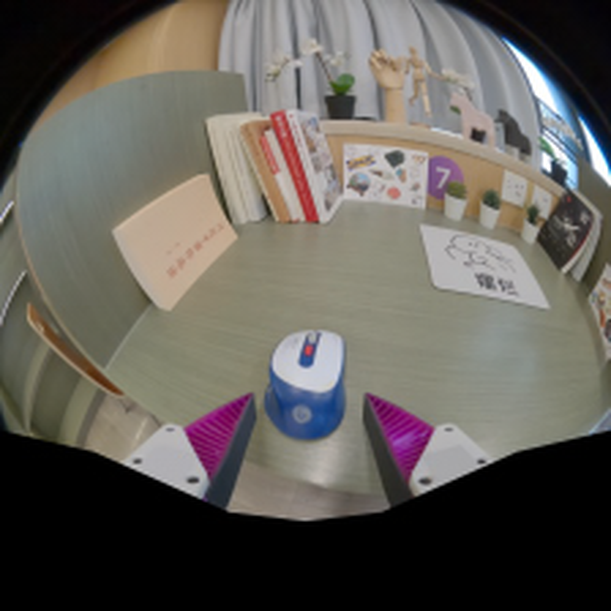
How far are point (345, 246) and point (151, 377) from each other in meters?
0.35

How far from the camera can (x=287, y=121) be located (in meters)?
0.33

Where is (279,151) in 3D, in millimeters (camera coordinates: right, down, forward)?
(-49, -285, 376)

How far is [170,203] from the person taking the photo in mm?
304

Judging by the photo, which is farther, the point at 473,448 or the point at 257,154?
the point at 257,154

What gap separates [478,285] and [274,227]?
1.293 feet

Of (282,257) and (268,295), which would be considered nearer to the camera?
(268,295)

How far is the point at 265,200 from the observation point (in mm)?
492

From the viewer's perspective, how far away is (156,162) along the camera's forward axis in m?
0.27

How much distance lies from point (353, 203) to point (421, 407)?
48.9 centimetres

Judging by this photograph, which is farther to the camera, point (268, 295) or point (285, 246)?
point (285, 246)

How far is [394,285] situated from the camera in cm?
31.1

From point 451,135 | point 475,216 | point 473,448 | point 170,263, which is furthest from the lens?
point 475,216

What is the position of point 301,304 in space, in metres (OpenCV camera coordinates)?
(-0.006, -0.001, 0.301)

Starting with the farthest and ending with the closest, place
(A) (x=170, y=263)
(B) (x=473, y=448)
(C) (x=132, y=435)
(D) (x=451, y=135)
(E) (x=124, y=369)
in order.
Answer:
(C) (x=132, y=435)
(D) (x=451, y=135)
(A) (x=170, y=263)
(E) (x=124, y=369)
(B) (x=473, y=448)

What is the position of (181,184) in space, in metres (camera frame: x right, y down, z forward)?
(-0.221, -0.214, 0.341)

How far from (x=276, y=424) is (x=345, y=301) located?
17.2cm

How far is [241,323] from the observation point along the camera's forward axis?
11.28 inches

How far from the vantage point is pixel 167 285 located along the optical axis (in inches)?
12.42

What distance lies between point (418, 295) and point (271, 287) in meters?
0.20

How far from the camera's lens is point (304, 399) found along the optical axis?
0.568ft

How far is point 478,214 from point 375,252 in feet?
1.27

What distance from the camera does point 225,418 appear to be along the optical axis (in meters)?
0.12
